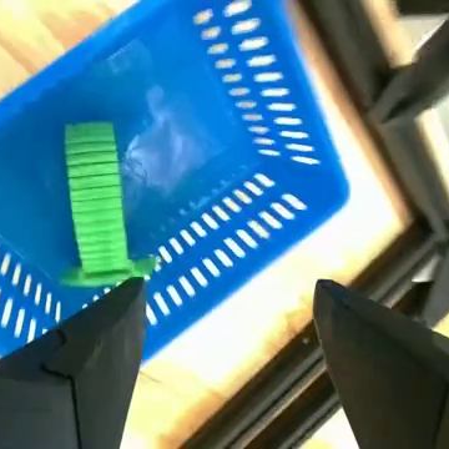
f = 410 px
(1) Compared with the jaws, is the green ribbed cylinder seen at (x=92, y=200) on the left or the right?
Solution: Left.
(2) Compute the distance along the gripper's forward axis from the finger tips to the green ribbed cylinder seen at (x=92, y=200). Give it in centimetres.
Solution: Around 5.4 centimetres.
